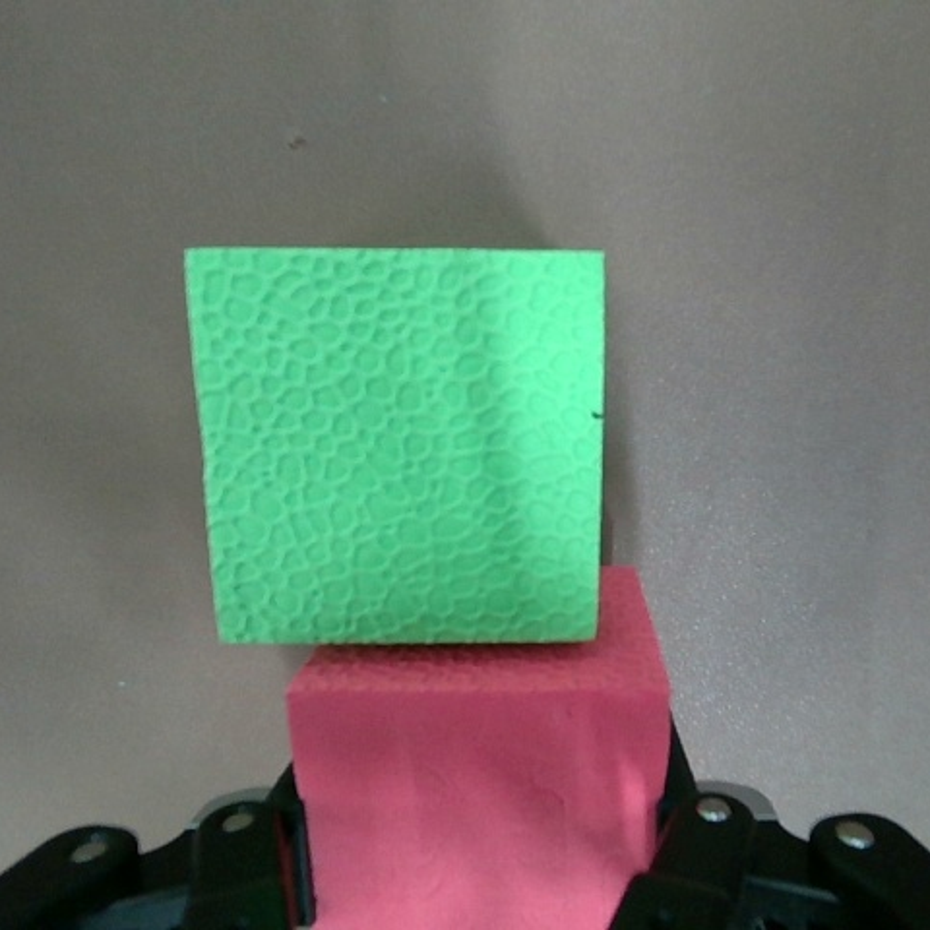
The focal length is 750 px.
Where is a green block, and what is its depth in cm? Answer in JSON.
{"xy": [400, 398], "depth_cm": 11.2}
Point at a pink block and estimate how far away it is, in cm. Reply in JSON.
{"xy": [483, 783], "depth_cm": 11.9}
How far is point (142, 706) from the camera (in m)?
0.18
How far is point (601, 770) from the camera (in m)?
0.12
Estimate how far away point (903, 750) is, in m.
0.20
